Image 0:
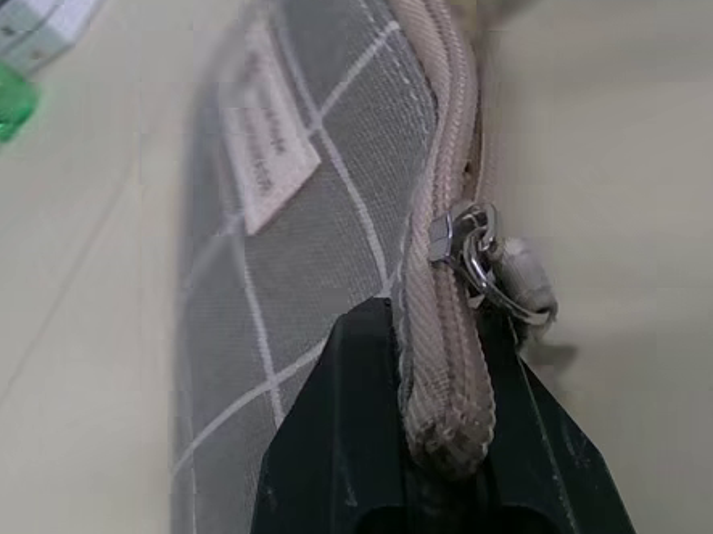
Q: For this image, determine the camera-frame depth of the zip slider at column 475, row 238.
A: Roughly 78 mm
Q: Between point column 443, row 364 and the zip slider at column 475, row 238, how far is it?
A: Roughly 19 mm
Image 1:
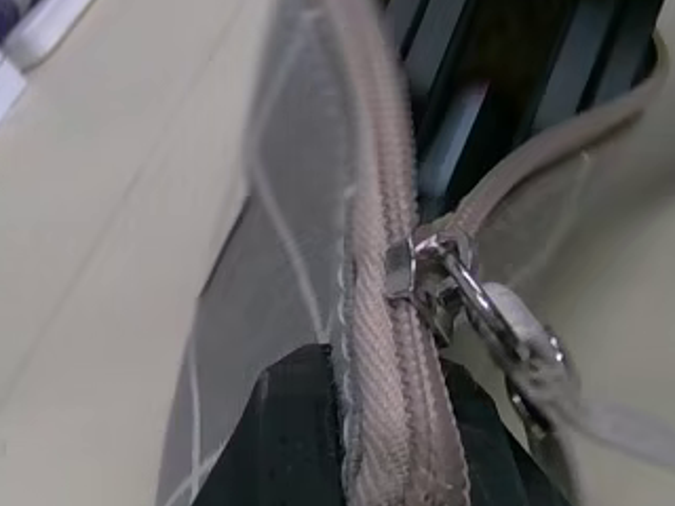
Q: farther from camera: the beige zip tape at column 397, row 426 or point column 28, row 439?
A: Point column 28, row 439
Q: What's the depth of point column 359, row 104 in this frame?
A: Roughly 100 mm
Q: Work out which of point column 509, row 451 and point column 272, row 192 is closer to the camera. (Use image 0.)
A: Point column 509, row 451
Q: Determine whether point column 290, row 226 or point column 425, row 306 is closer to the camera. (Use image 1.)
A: Point column 425, row 306
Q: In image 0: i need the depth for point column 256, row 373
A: Roughly 128 mm
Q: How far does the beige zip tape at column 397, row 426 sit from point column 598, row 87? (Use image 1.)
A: Roughly 92 mm
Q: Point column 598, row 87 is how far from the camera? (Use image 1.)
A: Roughly 139 mm
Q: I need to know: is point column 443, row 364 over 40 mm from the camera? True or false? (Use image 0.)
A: True
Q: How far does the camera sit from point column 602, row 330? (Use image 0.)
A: Roughly 121 mm
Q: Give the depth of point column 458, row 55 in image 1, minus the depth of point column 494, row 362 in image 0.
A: 70 mm
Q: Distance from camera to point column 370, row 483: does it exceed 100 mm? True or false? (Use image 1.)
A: False
